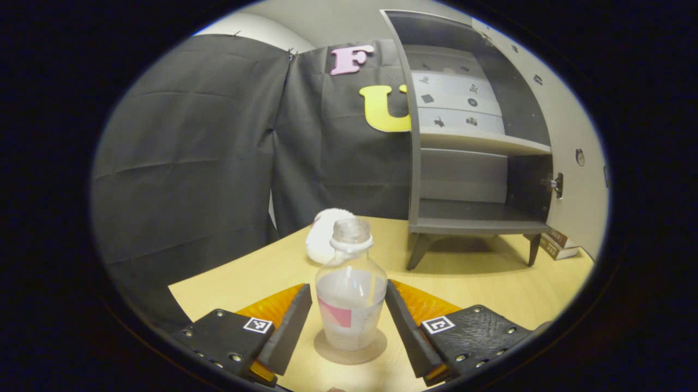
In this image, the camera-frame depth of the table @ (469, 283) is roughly 25.7 centimetres.
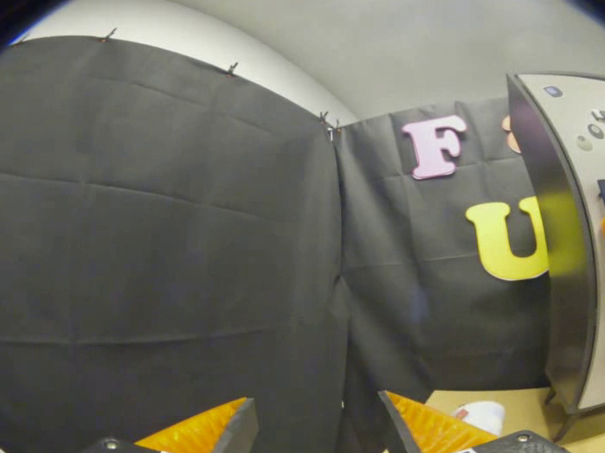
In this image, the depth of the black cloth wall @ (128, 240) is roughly 53.7 centimetres.
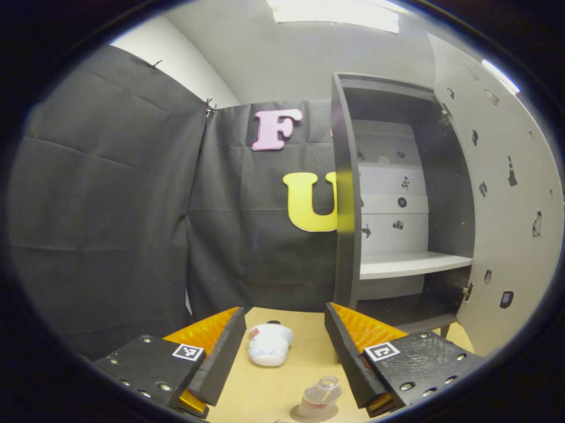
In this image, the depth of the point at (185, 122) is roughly 92.0 centimetres.
